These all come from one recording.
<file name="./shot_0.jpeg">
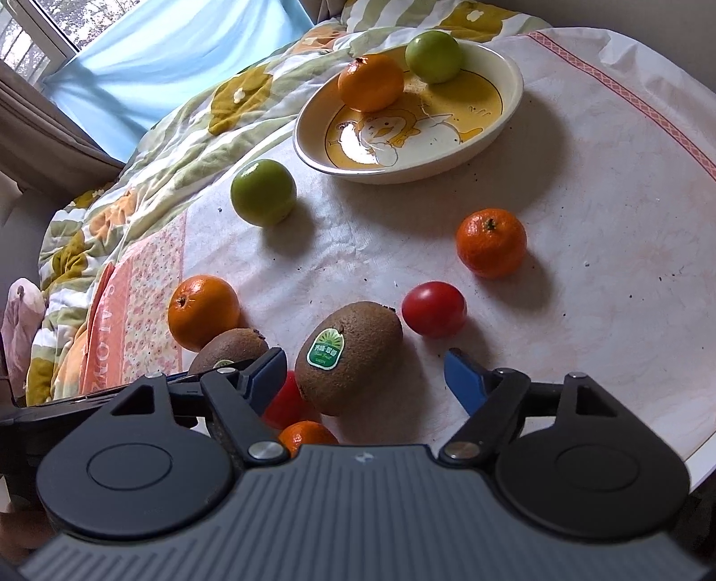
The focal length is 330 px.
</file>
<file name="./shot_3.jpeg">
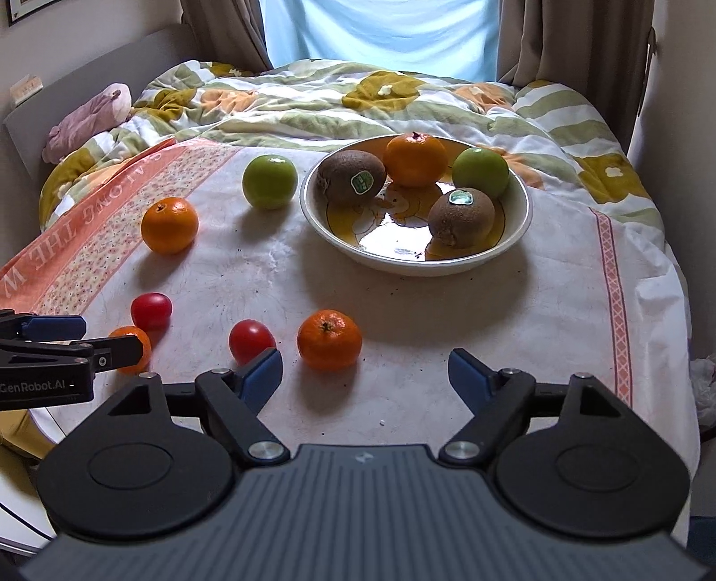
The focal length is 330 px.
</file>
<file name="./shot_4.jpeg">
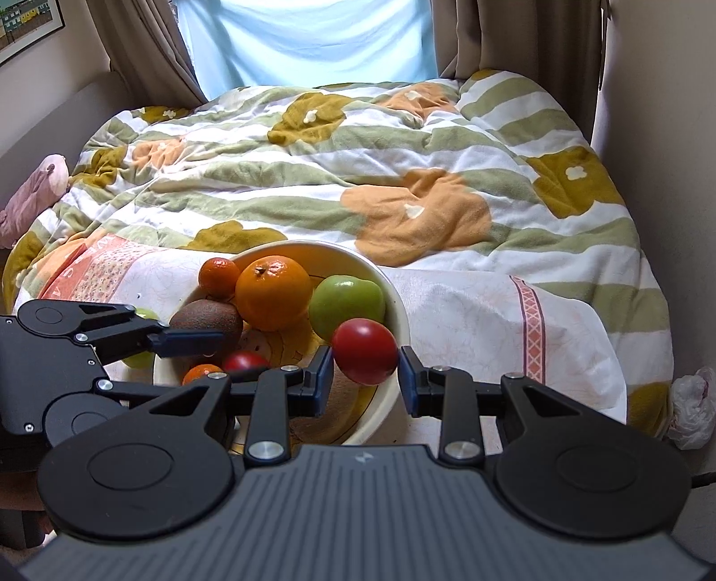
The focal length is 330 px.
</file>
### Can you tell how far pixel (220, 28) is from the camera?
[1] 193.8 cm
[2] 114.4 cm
[2] 114.4 cm

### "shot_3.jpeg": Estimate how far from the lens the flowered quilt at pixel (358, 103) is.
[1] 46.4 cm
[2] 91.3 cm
[2] 91.3 cm

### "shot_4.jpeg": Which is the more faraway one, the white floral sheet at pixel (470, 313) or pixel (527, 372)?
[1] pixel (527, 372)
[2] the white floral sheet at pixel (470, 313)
[2] the white floral sheet at pixel (470, 313)

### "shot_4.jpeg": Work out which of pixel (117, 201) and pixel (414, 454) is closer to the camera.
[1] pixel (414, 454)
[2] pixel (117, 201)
[1] pixel (414, 454)

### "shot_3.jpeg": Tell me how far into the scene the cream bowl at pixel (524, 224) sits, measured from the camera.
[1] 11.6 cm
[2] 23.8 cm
[2] 23.8 cm

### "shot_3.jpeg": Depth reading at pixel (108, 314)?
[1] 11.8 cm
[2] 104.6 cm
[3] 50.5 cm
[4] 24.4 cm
[4] 24.4 cm

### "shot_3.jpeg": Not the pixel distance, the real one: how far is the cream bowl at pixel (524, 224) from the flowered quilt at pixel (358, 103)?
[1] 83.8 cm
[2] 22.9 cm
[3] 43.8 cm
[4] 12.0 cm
[1] 83.8 cm

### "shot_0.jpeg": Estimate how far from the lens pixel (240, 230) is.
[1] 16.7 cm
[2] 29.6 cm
[2] 29.6 cm

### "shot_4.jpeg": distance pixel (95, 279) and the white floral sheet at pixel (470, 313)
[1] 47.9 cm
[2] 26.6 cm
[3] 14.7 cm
[1] 47.9 cm

